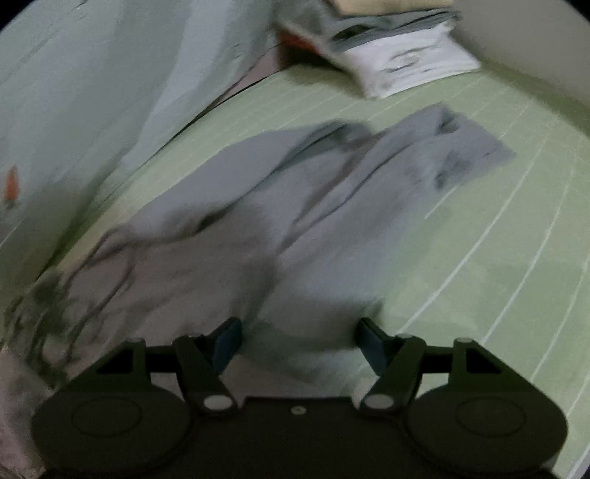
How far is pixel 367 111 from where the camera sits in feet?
1.009

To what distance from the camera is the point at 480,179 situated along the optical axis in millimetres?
204

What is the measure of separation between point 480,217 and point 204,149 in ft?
1.187

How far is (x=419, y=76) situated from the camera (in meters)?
0.316

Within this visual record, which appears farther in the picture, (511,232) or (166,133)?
(166,133)

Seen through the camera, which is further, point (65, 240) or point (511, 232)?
point (65, 240)

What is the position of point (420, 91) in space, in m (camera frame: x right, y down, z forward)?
(0.165, -0.226, 0.309)

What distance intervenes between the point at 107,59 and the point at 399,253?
43.9cm

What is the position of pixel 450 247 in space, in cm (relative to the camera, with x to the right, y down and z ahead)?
(10.9, -0.6, 18.1)

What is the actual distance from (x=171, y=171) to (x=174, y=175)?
1.7cm

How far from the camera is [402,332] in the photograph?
0.162 metres

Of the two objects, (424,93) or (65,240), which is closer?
(424,93)

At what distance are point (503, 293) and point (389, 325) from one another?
3.36 inches

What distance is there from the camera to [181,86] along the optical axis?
36.9 cm

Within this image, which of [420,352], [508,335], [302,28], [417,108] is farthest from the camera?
[302,28]

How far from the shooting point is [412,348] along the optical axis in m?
0.086

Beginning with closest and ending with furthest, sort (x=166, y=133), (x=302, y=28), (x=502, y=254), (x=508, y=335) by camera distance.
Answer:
(x=508, y=335) < (x=502, y=254) < (x=302, y=28) < (x=166, y=133)

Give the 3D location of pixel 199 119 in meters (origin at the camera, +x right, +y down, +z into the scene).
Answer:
(-0.189, -0.254, 0.448)

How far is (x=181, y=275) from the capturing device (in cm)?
20.5

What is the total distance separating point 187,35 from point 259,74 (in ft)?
0.610

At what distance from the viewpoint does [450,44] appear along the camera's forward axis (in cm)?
31.8

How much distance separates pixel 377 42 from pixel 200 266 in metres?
0.356

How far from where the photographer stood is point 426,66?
1.025 ft
